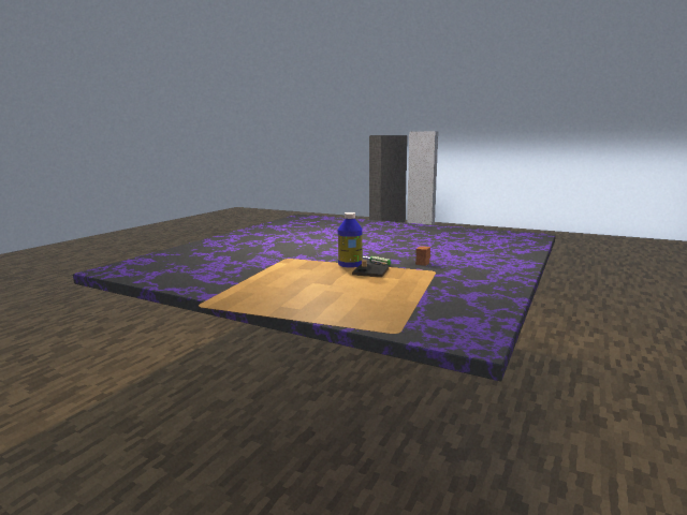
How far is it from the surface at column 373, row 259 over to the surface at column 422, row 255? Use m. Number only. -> 0.139
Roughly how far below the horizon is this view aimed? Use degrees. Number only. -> 15
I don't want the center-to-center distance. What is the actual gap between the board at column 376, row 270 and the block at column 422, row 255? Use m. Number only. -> 0.088
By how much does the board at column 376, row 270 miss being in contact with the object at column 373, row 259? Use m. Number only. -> 0.022
